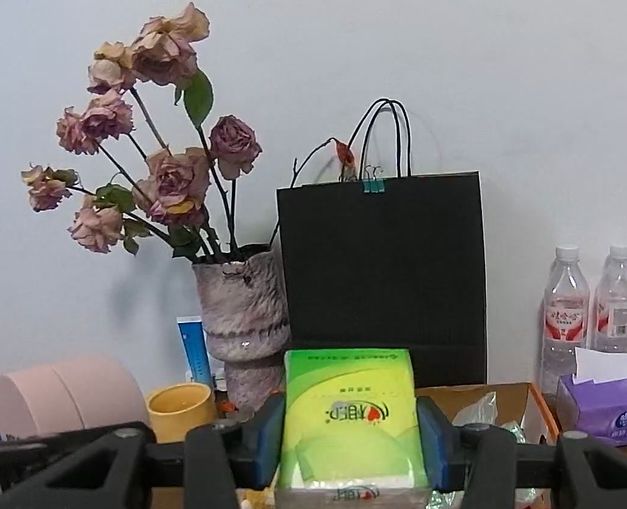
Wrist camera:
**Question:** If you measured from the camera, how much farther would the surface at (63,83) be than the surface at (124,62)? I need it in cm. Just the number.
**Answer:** 34.5

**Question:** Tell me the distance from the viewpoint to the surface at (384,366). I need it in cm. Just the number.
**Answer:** 14.7

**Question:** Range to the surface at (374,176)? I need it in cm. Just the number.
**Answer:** 63.3

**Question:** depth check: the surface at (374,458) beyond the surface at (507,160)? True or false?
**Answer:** false

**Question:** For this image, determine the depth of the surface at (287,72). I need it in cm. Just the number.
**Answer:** 65.2

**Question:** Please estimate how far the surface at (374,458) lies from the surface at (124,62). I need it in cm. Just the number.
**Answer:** 54.6

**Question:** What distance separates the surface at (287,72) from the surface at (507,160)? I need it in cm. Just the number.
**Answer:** 34.9

